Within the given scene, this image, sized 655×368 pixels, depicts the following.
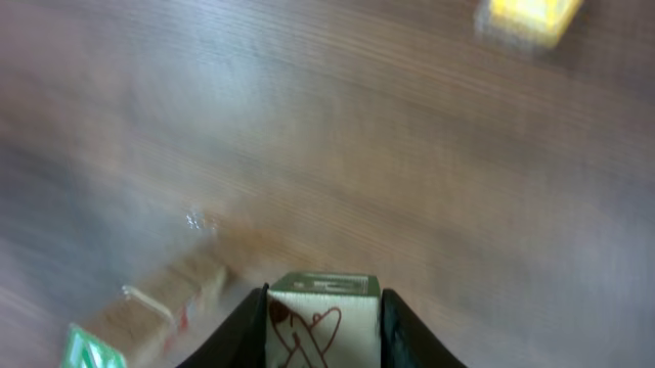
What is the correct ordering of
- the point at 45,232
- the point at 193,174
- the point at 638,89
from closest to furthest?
the point at 638,89 → the point at 193,174 → the point at 45,232

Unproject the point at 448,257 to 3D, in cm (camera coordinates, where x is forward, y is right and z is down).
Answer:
(19.2, 7.2, 4.3)

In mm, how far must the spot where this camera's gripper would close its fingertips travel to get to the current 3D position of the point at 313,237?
114

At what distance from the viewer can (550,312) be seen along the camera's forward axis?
185 millimetres

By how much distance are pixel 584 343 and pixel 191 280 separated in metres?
0.229

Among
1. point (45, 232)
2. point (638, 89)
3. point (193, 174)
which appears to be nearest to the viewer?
point (638, 89)

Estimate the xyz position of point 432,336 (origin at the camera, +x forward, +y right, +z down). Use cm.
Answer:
(6.5, 2.1, 3.0)

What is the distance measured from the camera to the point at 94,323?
0.152 metres

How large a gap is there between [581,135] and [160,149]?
9.68 inches

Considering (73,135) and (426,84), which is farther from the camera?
(73,135)

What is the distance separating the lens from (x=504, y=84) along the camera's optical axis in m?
0.169

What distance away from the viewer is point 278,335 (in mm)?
84

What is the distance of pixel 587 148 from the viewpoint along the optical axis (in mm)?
166

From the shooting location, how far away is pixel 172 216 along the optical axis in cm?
23.0

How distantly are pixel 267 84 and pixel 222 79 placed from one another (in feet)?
0.097

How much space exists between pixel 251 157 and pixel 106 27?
12.8 cm

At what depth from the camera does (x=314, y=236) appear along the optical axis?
0.684ft

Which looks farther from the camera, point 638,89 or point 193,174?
point 193,174

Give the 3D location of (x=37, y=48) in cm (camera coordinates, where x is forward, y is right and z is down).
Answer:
(22.8, -19.9, -9.3)

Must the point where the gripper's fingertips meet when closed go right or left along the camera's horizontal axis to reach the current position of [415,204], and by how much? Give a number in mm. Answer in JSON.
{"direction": "right", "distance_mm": 52}

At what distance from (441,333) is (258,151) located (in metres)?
0.158

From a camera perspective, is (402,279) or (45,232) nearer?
(402,279)

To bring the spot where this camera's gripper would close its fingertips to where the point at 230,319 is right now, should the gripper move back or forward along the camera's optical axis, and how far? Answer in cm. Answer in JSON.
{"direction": "back", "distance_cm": 2.2}

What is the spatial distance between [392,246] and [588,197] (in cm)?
10.5

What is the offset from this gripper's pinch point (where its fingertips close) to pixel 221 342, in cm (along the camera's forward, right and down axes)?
(-3.2, -2.0, -0.4)

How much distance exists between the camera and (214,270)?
21.9 centimetres

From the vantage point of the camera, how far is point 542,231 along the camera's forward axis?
7.00 inches
